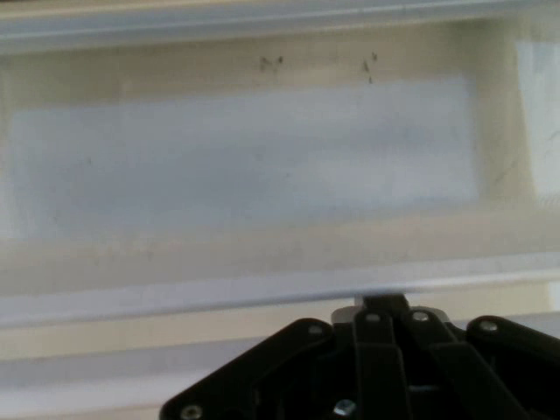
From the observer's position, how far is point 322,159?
0.37m

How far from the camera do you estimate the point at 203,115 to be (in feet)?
1.23

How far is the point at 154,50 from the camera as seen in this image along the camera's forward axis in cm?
37.8

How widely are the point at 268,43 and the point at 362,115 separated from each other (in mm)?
85

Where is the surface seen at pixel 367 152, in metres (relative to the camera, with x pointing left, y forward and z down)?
(-0.061, 0.371, -0.040)

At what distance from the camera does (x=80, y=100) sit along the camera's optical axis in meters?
0.38

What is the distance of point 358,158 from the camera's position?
0.37 m

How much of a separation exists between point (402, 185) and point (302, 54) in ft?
0.39

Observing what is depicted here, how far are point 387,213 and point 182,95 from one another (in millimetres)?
167

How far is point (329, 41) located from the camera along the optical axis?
1.252ft

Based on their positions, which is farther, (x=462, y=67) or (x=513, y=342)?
(x=462, y=67)

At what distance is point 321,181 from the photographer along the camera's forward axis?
37.1cm

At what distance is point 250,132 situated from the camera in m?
0.37

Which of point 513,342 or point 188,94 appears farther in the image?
point 188,94

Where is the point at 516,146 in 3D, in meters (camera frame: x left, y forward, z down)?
(-0.164, 0.371, -0.044)

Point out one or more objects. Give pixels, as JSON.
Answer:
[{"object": "handle bar", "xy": [176, 292]}]

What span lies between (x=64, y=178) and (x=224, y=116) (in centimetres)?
12.0
